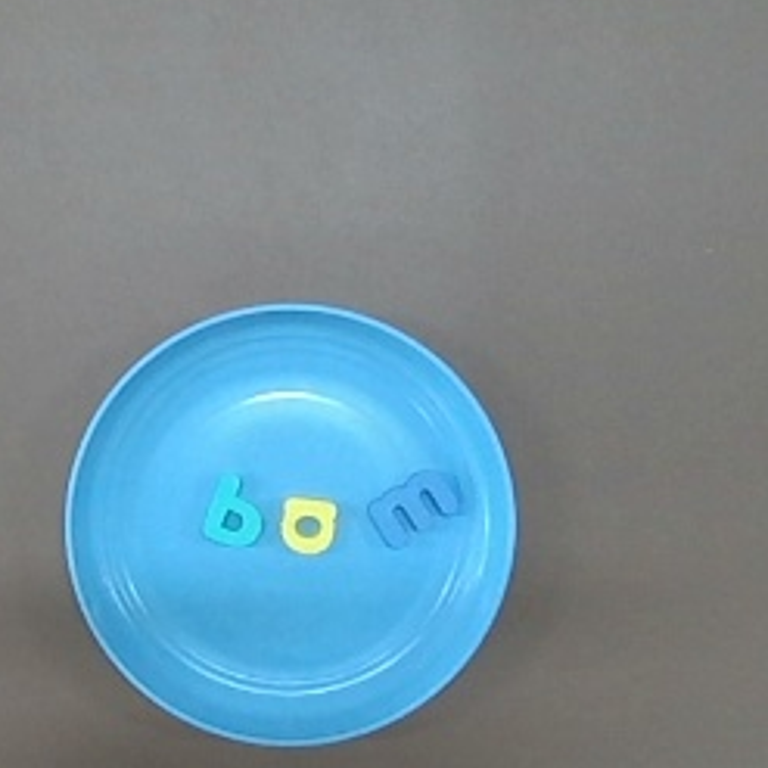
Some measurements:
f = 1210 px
I'm curious how wide the blue plate is. Roughly is fine. 20 cm
For this image, determine the depth of the blue plate. Roughly is fine. 54 cm
